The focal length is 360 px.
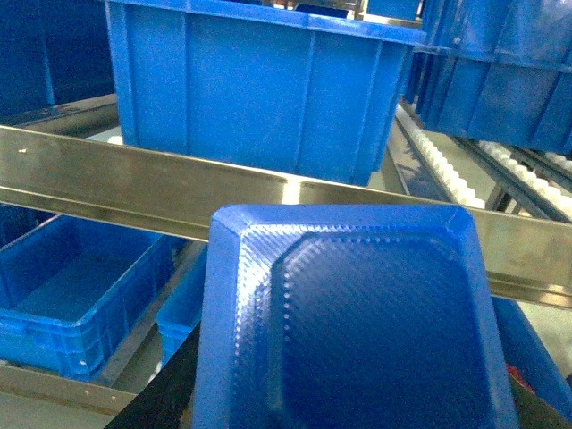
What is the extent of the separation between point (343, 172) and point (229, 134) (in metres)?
0.13

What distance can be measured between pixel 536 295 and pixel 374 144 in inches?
9.31

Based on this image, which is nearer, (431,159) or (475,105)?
(431,159)

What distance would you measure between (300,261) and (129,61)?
0.39m

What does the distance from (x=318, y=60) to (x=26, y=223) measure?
1050mm

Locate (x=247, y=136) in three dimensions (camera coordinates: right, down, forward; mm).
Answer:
(-53, -96, 397)

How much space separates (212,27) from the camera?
345mm

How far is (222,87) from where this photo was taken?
0.37 m

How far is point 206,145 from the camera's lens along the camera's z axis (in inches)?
16.08

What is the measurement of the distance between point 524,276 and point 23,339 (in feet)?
2.72

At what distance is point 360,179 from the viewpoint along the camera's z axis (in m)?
0.41

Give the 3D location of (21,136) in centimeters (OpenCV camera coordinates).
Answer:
(-27.7, -8.9, 36.4)

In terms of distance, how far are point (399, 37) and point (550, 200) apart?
35.4 cm

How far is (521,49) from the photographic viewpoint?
2.288 ft

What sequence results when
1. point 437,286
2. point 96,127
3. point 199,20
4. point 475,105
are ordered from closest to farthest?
point 437,286, point 199,20, point 96,127, point 475,105

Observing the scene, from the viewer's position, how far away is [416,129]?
789 millimetres

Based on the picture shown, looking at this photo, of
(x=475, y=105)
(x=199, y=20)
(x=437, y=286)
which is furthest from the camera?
(x=475, y=105)

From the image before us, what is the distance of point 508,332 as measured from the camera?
0.87 metres

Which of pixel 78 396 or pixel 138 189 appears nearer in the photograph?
pixel 138 189

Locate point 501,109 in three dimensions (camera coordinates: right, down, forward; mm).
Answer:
(430, -238, 748)

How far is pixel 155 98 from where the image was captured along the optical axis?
0.39 metres

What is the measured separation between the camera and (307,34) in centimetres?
34.0

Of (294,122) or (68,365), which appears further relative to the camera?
(68,365)
